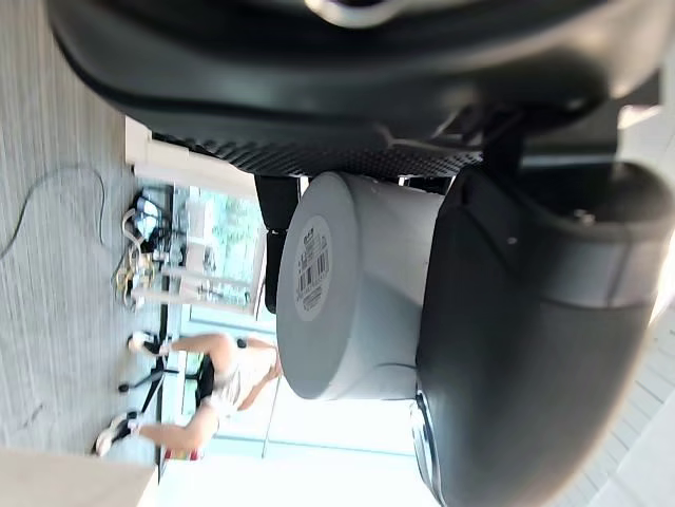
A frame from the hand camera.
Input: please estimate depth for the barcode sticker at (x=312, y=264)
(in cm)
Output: That's 9 cm.
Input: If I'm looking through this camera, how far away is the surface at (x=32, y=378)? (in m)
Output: Maybe 1.12 m.
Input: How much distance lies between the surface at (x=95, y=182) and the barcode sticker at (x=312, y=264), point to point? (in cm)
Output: They're about 163 cm apart.
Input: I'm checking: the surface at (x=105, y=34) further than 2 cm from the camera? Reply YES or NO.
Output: YES.
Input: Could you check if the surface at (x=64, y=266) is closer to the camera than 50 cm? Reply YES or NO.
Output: NO.
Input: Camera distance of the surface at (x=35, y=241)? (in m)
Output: Somewhere near 1.02 m.
